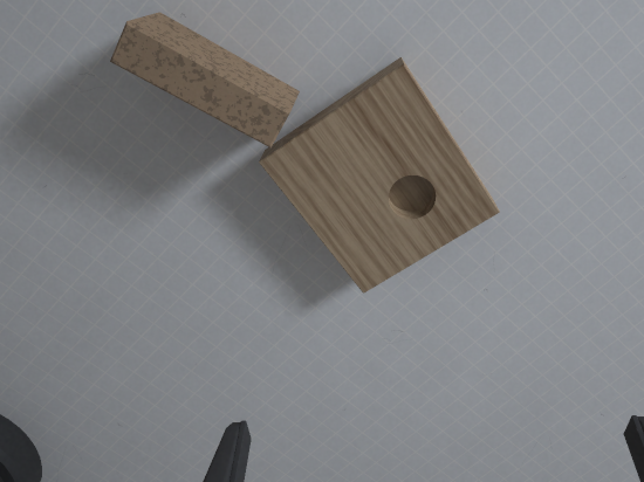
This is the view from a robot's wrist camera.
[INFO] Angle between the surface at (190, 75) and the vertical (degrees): 90°
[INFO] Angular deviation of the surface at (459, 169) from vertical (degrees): 90°
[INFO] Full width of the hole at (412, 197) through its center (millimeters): 22 mm
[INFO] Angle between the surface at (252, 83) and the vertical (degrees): 0°
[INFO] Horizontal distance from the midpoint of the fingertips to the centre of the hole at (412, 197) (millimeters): 19 mm
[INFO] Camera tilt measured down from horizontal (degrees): 63°
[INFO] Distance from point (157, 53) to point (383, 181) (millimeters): 106 mm
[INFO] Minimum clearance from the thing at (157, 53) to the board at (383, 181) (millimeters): 6 mm
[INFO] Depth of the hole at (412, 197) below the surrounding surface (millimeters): 10 mm
